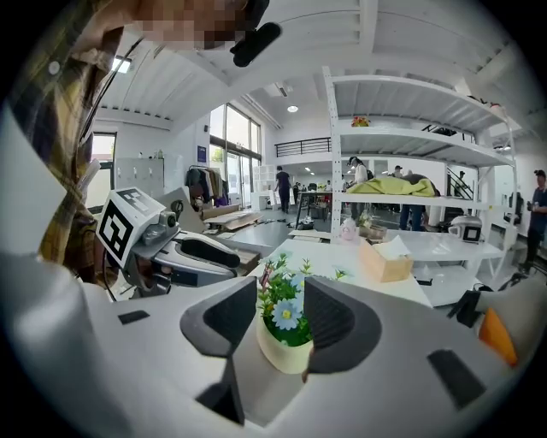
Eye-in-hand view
Depth of the point at (216, 226) from the viewer? A rough figure will do. Don't use digits.
two hundred forty-eight centimetres
How far back from the lens is the tissue box @ (384, 261)? A rough figure will do. Don't use digits.
thirty-three centimetres
How far off is the tissue box @ (384, 261) from the point at (332, 107)? A rough figure will do. Don't use digits.
eighty-nine centimetres
Which has the lower depth value, the point at (293, 265) or the point at (187, 196)?
the point at (293, 265)
